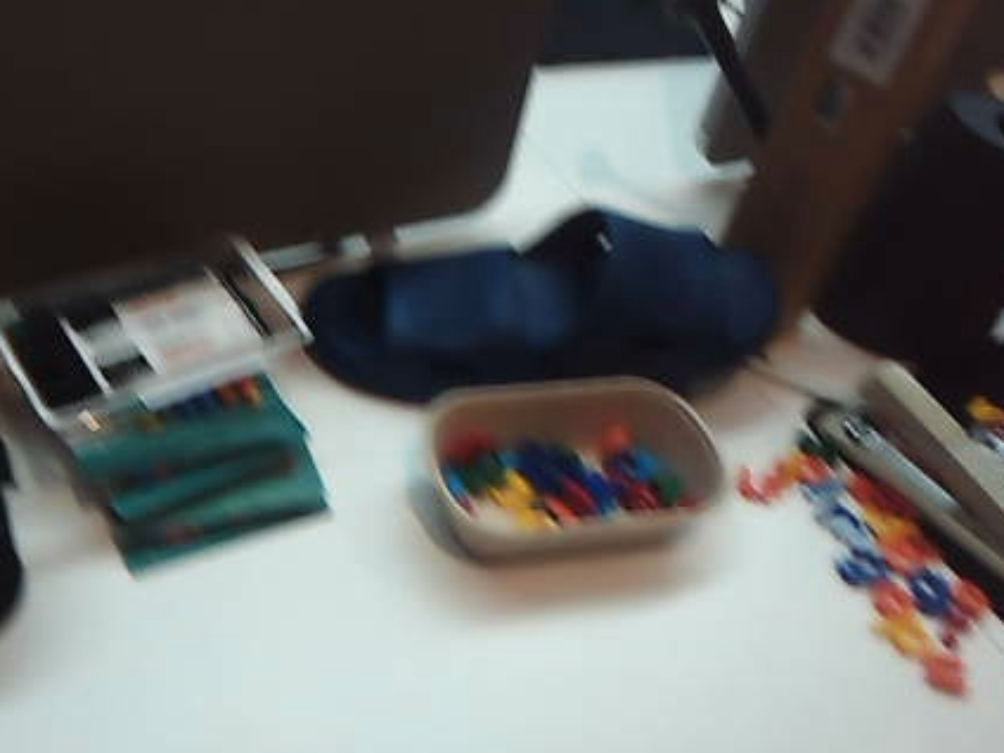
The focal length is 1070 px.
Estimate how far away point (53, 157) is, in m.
0.657
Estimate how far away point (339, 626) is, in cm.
61.8
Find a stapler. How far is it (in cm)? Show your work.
Location: (893, 436)
Endpoints: (915, 505), (971, 442)
Apparent size = √((971 - 915)² + (505 - 442)²) = 84 px
True size ≈ 5.4 cm
Depth = focal length · true size / apparent size = 1070 · 5.4 / 84 = 68.8 cm
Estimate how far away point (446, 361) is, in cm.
72.4
